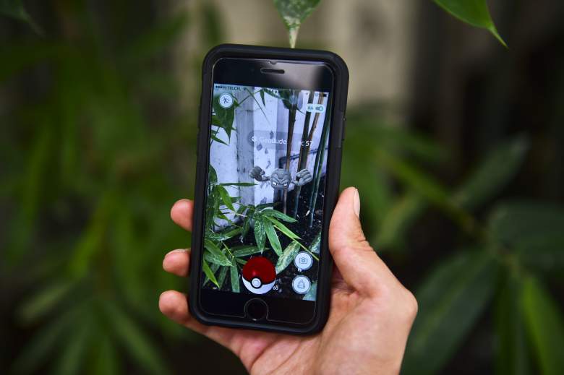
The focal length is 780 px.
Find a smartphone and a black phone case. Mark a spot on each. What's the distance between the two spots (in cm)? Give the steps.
Smartphone: at (265, 188), depth ≈ 40.9 cm
Black phone case: at (330, 183), depth ≈ 40.5 cm
Difference across the image ≈ 3.3 cm
Depth difference = 40.9 − 40.5 = 0.4 cm
Straight-line distance = √(difference across the image² + depth difference²) = √(3.3² + 0.4²) = 3.3 cm
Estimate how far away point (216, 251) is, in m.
0.42
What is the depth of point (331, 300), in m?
0.42
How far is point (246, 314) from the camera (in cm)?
41.4
